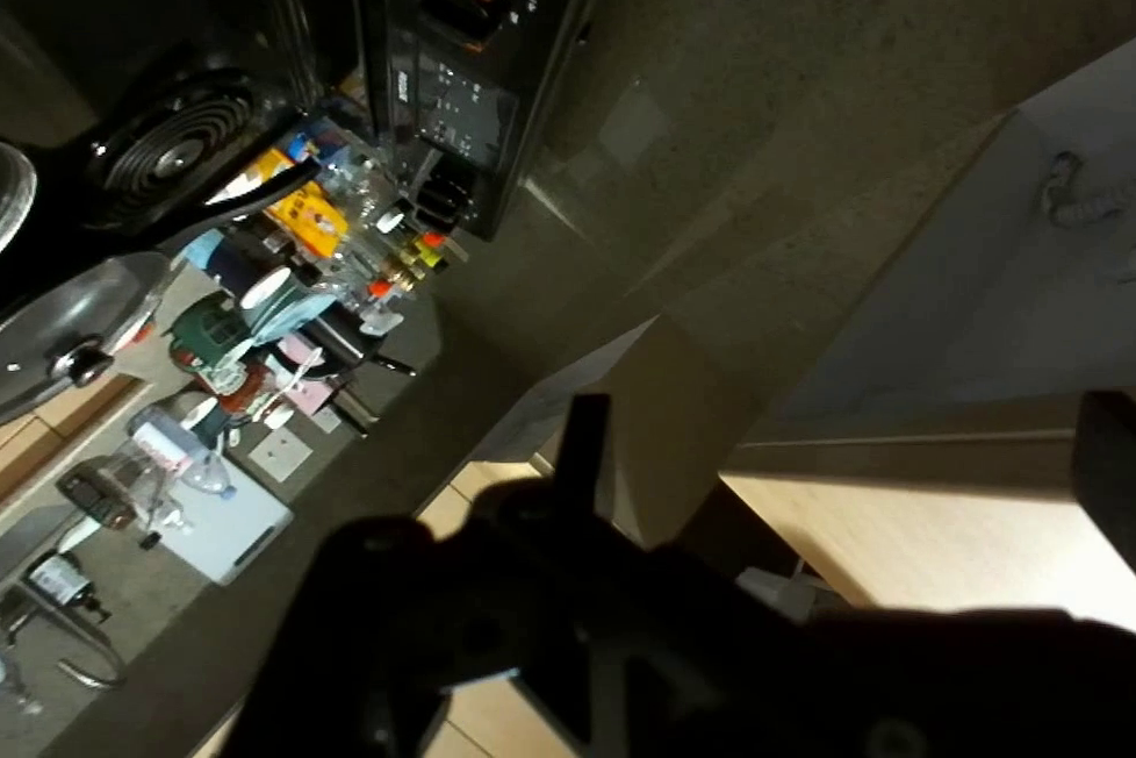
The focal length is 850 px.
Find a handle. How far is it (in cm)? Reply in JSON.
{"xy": [181, 227], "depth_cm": 101.1}
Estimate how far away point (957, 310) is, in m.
0.482
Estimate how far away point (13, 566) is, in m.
2.029
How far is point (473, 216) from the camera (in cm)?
114.7
